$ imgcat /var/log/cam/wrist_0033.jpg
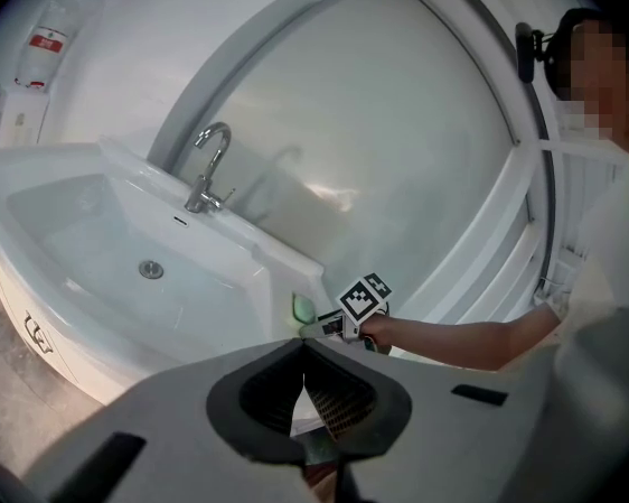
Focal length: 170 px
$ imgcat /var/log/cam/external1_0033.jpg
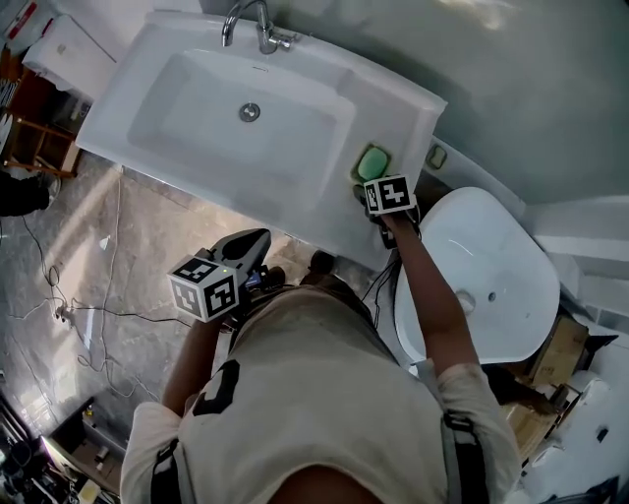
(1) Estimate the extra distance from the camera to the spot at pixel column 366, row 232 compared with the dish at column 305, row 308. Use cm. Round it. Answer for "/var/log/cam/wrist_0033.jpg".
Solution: The gap is 41 cm.
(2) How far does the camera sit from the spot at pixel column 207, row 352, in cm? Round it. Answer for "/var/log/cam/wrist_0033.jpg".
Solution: 28 cm.
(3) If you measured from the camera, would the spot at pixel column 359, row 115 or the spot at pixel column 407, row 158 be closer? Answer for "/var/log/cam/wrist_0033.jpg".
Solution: It's the spot at pixel column 359, row 115.
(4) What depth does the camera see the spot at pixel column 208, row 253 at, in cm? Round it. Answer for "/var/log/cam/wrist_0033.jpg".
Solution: Somewhere near 44 cm.
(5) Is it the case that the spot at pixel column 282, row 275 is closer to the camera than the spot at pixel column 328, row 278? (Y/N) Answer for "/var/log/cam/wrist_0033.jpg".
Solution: Y.
